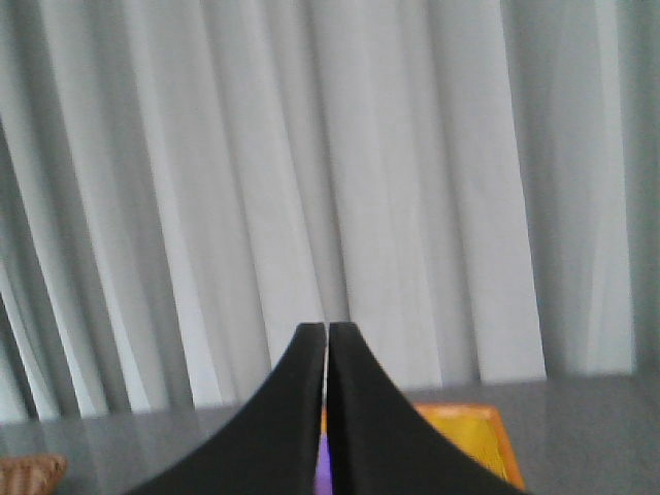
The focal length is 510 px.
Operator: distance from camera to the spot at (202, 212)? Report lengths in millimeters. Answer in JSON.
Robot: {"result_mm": 776}
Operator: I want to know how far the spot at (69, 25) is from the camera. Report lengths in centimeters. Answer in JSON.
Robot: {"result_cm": 71.8}
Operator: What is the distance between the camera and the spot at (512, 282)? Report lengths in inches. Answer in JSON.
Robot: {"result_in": 28.9}
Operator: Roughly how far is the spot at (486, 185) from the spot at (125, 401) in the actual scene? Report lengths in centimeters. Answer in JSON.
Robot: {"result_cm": 67.6}
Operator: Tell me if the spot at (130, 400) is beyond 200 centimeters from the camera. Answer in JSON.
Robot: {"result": false}
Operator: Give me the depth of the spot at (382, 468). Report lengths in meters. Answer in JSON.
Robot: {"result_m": 0.060}
